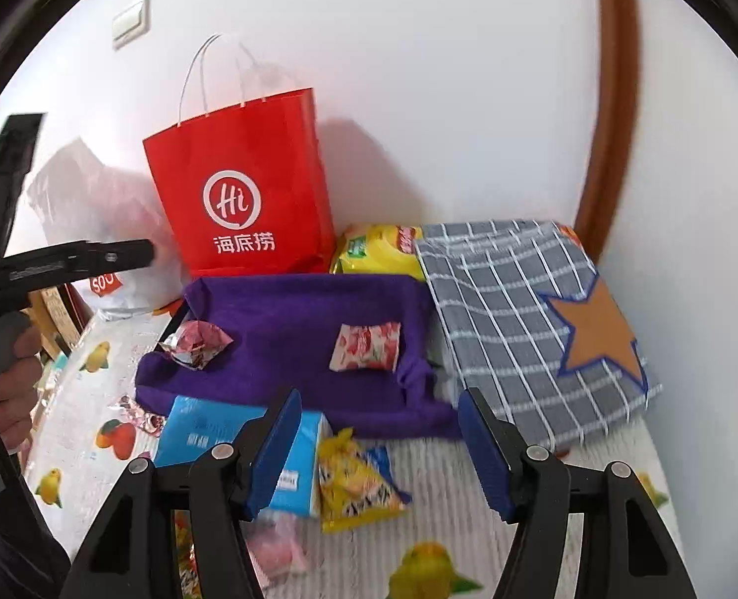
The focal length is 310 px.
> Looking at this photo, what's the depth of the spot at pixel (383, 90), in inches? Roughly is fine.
14 in
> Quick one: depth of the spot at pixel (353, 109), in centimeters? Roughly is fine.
38 cm
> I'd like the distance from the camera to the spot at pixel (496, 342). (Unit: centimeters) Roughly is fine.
31 cm
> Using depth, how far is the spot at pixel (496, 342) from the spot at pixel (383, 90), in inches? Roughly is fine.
15 in
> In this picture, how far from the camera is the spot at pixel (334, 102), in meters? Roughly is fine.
0.38 m
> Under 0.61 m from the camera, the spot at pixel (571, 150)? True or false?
true
